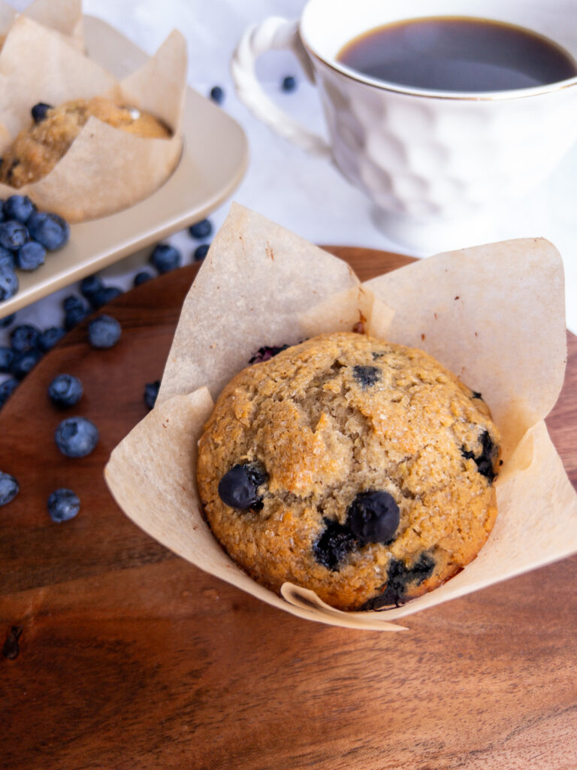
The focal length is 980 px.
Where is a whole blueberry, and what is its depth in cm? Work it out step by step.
Position in the image: (373, 516)
Edge pixels: (347, 514), (400, 519)
Span in the image = √((400 - 347)² + (519 - 514)²) = 53 px
Real span ≈ 1.2 cm
Depth = focal length · real span / span in the image = 980 · 1.2 / 53 = 22.2 cm
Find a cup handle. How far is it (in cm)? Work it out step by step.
Position in the image: (254, 90)
Edge pixels: (255, 24), (312, 153)
Span in the image = √((312 - 255)² + (153 - 24)²) = 141 px
Real span ≈ 4.7 cm
Depth = focal length · real span / span in the image = 980 · 4.7 / 141 = 32.7 cm
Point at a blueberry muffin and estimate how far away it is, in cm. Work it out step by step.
Position in the image: (350, 471)
Edge pixels: (200, 455), (493, 487)
Span in the image = √((493 - 200)² + (487 - 455)²) = 295 px
Real span ≈ 7.3 cm
Depth = focal length · real span / span in the image = 980 · 7.3 / 295 = 24.3 cm
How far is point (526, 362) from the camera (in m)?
0.26
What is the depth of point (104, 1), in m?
0.44
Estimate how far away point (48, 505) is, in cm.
27.4
